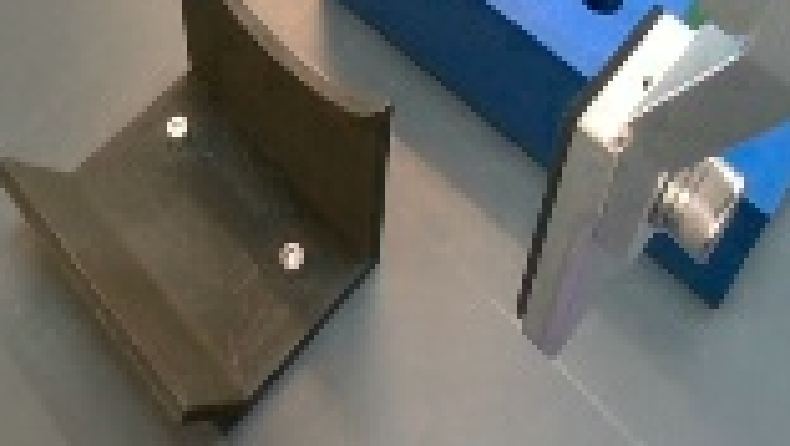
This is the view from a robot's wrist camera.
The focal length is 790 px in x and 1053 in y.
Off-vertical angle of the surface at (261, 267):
89°
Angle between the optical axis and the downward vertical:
37°
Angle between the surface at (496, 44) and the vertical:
1°
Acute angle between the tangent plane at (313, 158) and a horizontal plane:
89°
